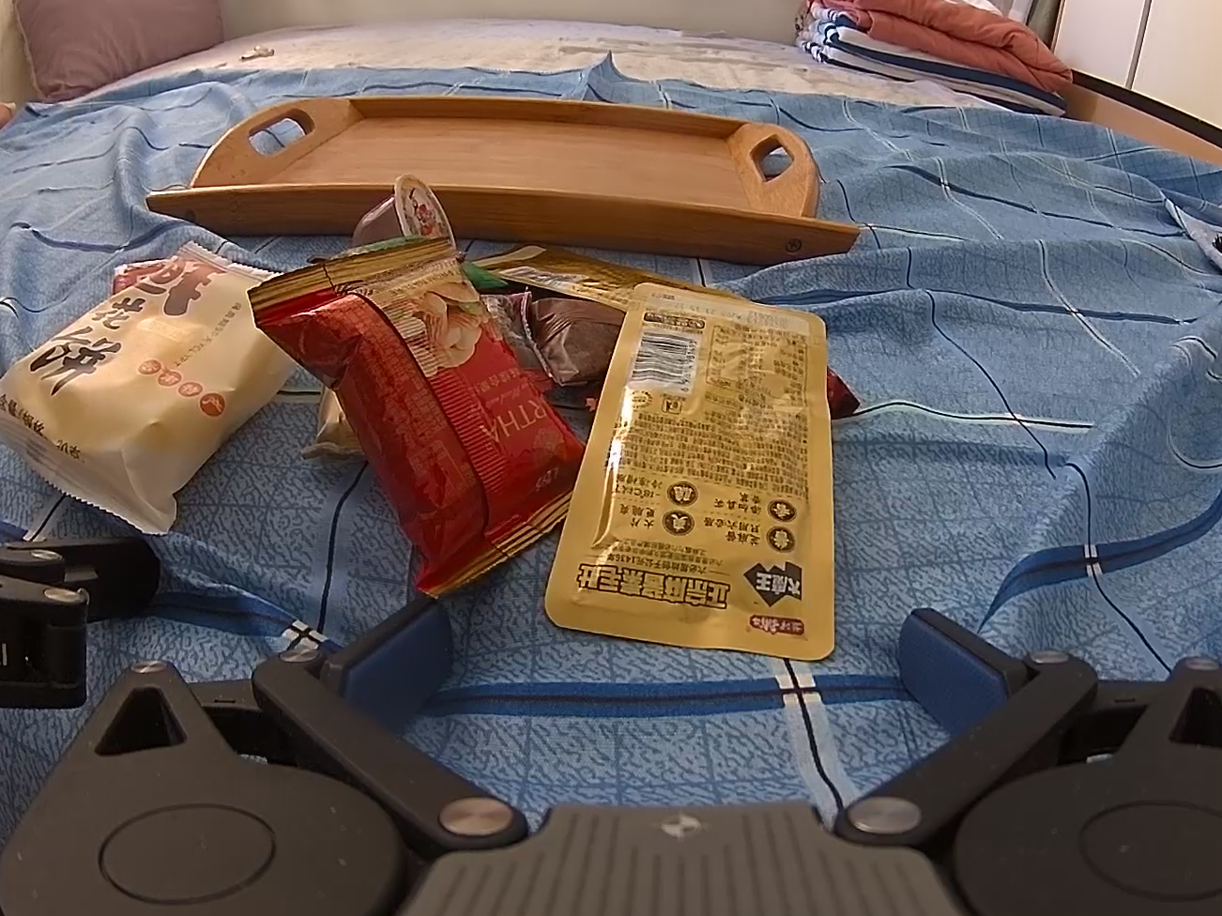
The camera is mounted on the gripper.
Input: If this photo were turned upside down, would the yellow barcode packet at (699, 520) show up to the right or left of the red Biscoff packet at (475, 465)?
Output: Left
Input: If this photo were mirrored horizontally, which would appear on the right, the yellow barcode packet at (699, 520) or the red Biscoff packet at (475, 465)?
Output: The red Biscoff packet
